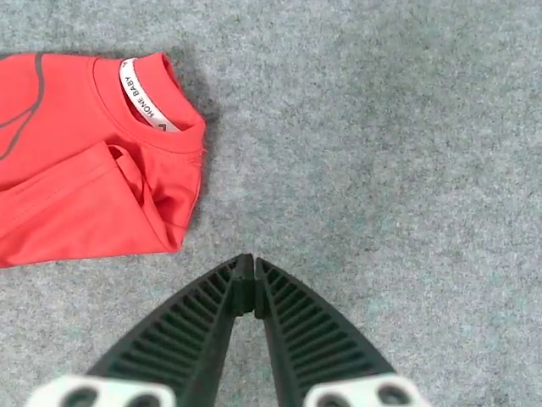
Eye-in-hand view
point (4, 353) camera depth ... 27 cm
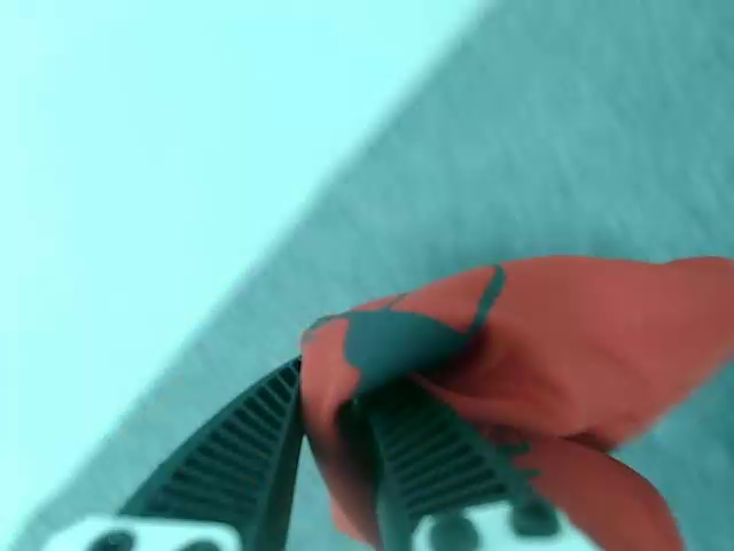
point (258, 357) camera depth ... 46 cm
